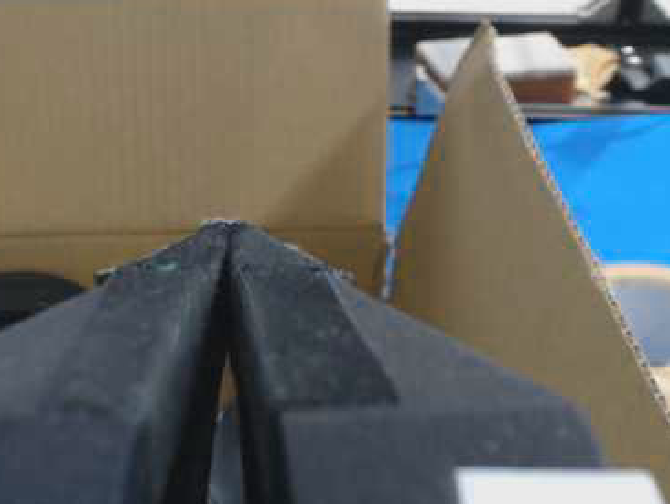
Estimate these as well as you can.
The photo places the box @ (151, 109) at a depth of 0.46 m.
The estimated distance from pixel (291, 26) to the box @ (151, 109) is 0.07 m.
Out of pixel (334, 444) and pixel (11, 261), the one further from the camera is pixel (11, 261).
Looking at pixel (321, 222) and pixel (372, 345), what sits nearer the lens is pixel (372, 345).
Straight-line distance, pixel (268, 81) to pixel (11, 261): 0.13 m.
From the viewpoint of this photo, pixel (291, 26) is 0.45 m away.
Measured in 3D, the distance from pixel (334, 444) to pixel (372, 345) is 0.02 m.
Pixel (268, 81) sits 0.46 m from the camera.
